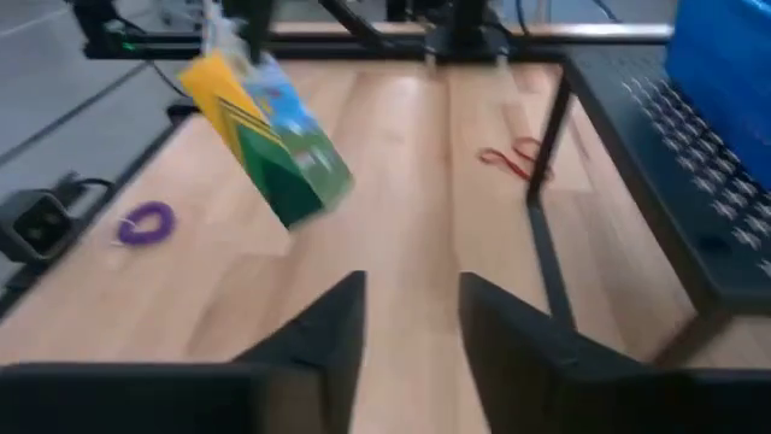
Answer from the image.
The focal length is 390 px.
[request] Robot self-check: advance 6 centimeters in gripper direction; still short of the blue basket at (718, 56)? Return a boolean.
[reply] true
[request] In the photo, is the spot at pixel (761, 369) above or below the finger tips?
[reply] below
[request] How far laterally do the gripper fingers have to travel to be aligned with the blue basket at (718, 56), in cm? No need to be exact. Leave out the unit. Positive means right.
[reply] 15
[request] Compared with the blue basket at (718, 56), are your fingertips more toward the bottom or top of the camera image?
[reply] bottom
